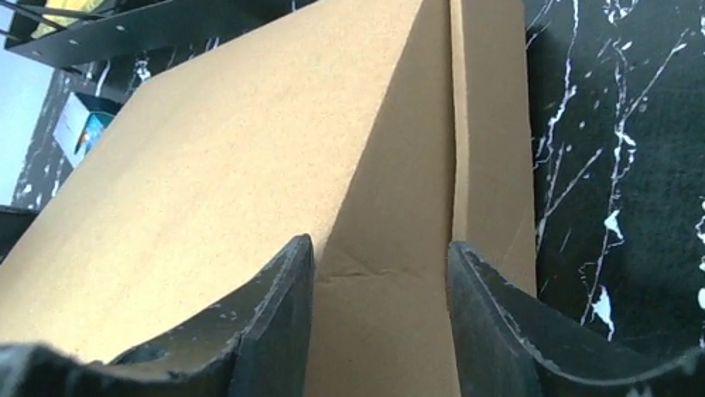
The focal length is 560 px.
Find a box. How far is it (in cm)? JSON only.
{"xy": [86, 116], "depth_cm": 47.3}
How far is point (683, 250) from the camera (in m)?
0.205
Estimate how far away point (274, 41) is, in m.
0.262
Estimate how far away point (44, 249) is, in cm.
27.5
